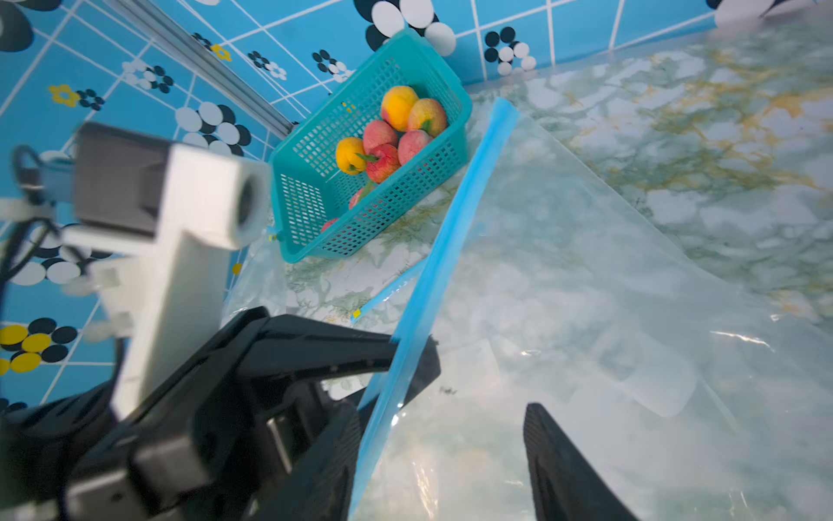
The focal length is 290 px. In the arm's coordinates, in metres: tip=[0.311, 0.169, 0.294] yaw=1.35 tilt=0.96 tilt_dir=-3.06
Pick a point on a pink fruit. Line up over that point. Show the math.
Pink fruit: at (414, 140)
Spot straight below the gripper: (533, 406)
Offset right in the image ≈ -0.123 m
Offset up in the image ≈ 0.350 m
Image right, in the arm's axes = (cos(yaw), sin(yaw)) = (cos(1.35), sin(1.35)) = (0.219, 0.976)
Image up, in the arm's axes = (-sin(yaw), cos(yaw)) = (-0.976, 0.219)
Move = offset right × image right + offset up × image up = -0.123 × (0.219, 0.976) + 0.350 × (-0.976, 0.219) = (-0.369, -0.043) m
Target = tip + move = (0.311, 0.169) + (-0.369, -0.043) = (-0.058, 0.126) m
Distance to move = √((-0.369)² + (-0.043)²) = 0.371 m
Lined up already (within 0.02 m)? 0.371 ≥ 0.02, so no
